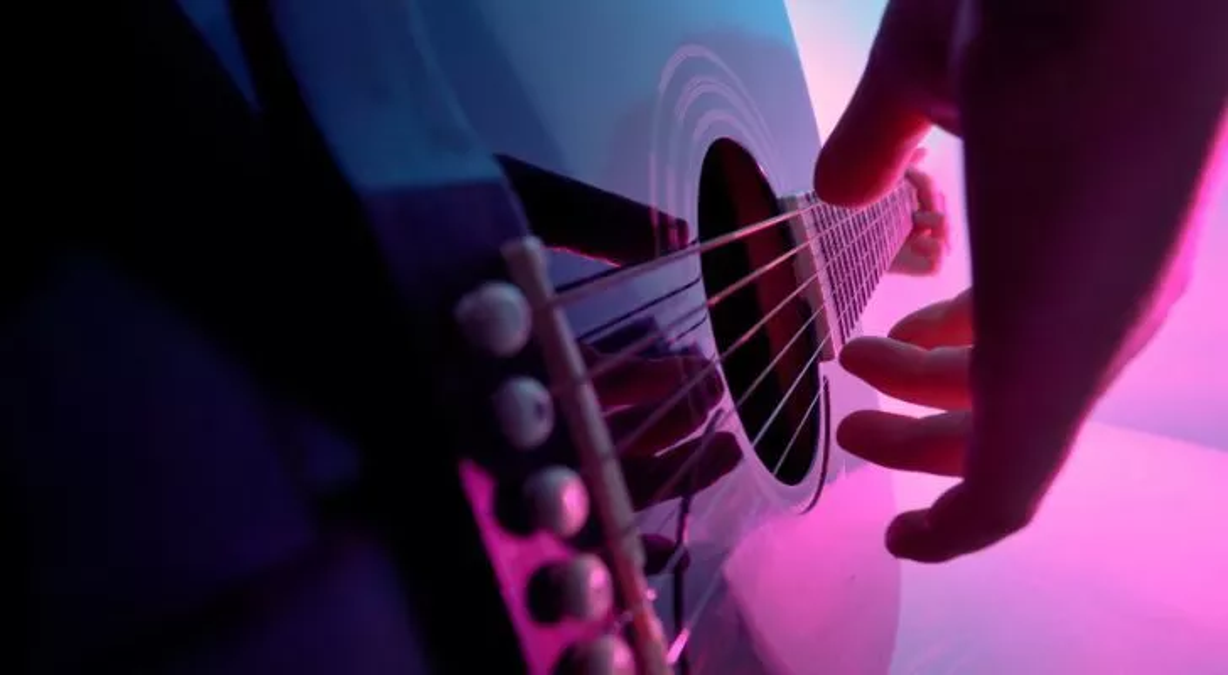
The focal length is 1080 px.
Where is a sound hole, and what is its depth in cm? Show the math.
Pixel: (749, 306)
Edge pixels: (722, 140), (797, 481)
Span in the image = sqrt((797 - 722)^2 + (481 - 140)^2) = 349 px
Real span ≈ 9.8 cm
Depth = focal length * real span / span in the image = 1080 * 9.8 / 349 = 30.3 cm
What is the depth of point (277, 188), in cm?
13.7
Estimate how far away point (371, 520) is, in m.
0.14
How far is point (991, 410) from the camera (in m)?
0.18
